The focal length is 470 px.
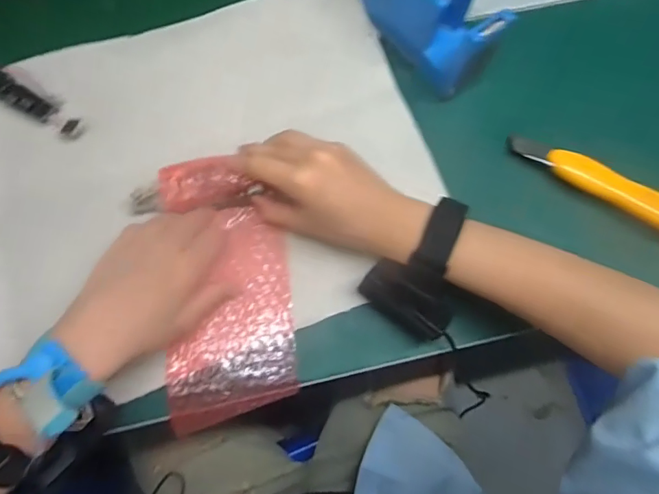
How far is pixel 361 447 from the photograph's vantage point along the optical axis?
1.837ft

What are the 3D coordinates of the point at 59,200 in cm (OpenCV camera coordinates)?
(-22.8, -3.9, 38.7)

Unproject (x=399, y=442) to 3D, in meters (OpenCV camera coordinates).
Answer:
(0.080, 0.225, 0.548)

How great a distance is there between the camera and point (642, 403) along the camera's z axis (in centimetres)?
27.7

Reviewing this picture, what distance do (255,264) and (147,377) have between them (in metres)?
0.12

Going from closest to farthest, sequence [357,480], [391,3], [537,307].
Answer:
[537,307] < [391,3] < [357,480]

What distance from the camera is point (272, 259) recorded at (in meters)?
0.38

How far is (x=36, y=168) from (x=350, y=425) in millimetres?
446

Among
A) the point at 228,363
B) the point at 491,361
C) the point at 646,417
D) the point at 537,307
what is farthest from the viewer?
the point at 491,361

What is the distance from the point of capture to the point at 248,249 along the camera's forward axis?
0.39 meters

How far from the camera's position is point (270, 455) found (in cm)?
62.2

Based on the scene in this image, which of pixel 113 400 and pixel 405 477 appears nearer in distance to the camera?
pixel 113 400

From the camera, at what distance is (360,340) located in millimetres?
391

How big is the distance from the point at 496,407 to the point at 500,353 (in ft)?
0.42

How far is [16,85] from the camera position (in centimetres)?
40.9

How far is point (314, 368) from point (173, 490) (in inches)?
12.93

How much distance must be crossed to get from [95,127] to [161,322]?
0.22 m

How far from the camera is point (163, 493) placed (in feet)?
1.88

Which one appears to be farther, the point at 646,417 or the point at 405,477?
the point at 405,477

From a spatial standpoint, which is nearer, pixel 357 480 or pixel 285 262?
pixel 285 262

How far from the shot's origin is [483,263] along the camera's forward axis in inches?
13.06

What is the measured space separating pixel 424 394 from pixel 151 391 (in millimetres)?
362

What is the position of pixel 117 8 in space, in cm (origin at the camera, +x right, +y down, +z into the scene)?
(-24.8, -27.9, 54.0)
